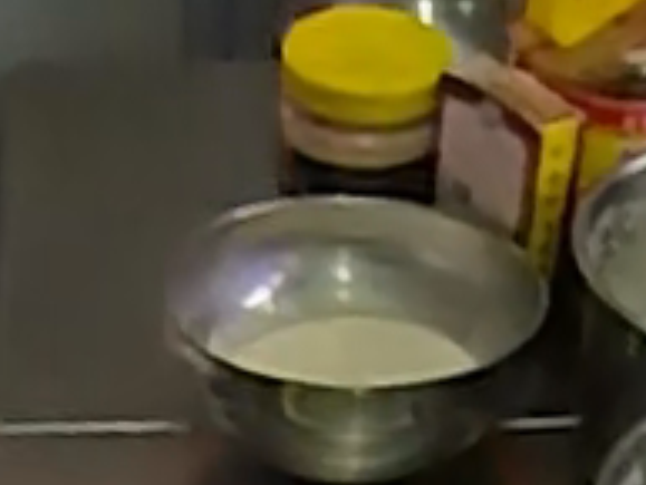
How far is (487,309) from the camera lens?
767 millimetres

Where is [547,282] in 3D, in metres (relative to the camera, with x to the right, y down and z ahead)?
(0.082, 0.015, 0.733)

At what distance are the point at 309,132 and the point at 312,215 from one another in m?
0.034

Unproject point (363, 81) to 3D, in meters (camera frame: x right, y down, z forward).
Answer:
(0.016, -0.065, 0.813)

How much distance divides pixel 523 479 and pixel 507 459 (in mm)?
11

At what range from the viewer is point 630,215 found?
776 mm

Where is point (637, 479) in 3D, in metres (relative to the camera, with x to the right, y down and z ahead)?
(0.101, 0.076, 0.640)

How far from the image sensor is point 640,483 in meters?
0.644

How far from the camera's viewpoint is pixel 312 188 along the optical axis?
80.0cm

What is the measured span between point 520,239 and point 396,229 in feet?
0.164

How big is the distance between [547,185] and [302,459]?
143 millimetres

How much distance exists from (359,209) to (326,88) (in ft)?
0.162

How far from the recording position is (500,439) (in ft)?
2.633

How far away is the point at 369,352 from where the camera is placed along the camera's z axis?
2.587 ft

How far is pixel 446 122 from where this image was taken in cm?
78.3

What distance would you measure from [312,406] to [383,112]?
146 millimetres

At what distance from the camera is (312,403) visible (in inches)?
27.73

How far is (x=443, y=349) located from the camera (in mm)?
773
